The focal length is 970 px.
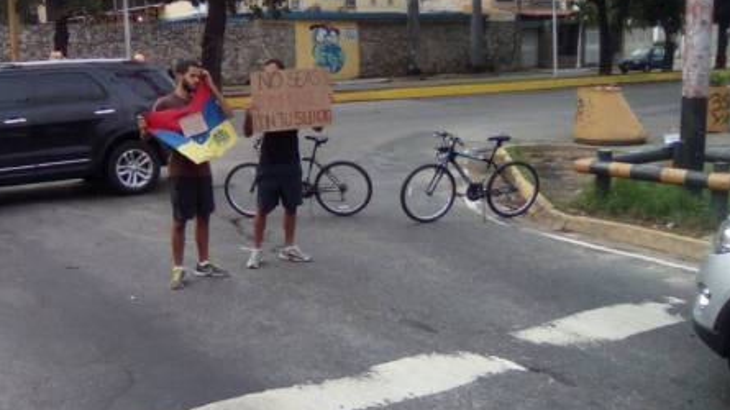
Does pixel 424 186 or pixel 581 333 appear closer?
pixel 581 333

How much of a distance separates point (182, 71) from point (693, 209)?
5229 millimetres

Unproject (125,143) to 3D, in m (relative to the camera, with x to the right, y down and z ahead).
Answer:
(-3.08, -0.79, 12.36)

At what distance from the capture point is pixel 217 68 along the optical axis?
29.4m

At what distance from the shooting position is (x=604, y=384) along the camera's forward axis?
5737mm

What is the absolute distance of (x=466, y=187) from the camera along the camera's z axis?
11.6 metres

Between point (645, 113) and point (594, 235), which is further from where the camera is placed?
point (645, 113)

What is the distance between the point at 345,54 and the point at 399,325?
37.3 metres

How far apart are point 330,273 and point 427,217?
2502 mm

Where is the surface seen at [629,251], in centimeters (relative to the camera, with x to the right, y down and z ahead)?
(250, 44, 934)

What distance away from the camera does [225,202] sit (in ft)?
39.4

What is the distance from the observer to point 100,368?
5998 mm

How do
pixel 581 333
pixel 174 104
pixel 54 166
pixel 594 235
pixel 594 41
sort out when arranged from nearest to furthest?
pixel 581 333 → pixel 174 104 → pixel 594 235 → pixel 54 166 → pixel 594 41

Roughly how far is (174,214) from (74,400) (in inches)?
109

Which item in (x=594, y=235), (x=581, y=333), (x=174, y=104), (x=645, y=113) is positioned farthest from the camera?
(x=645, y=113)

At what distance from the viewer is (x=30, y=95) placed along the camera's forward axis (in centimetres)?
1183

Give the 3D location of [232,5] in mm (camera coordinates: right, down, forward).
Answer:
(-4465, -6692, 32568)

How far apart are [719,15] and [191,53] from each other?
76.6 feet

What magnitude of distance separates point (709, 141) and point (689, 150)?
21.7 feet

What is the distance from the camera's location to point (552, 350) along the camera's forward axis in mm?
6343

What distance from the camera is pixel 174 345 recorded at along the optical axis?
21.1 feet

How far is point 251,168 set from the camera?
11.0m

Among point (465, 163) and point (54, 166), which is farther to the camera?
point (465, 163)
